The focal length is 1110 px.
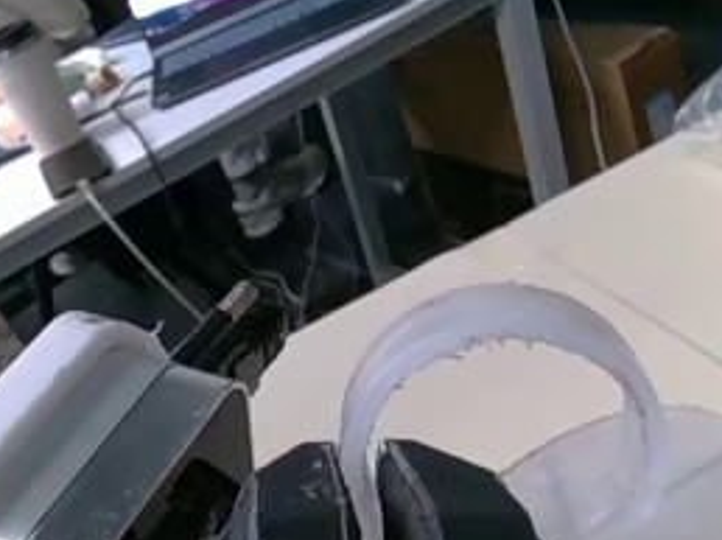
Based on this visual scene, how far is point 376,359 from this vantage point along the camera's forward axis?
0.10 m

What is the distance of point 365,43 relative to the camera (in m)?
1.40

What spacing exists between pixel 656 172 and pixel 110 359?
0.60 metres

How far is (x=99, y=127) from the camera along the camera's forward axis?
145.5cm

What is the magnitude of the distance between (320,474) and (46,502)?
0.05 m

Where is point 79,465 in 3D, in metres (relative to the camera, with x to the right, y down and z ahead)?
(-0.033, 0.023, 0.125)

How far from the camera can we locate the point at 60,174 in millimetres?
1308

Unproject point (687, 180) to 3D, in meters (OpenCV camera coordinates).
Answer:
(0.189, -0.050, 0.675)

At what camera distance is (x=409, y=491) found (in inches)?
3.35

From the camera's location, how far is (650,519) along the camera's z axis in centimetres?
11.5

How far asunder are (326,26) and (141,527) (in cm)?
137.2

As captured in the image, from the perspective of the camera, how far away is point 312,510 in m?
0.08

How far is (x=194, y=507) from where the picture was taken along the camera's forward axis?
12.9 cm

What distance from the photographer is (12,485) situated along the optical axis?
121 millimetres

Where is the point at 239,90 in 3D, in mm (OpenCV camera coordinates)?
(-150, -216, 1377)
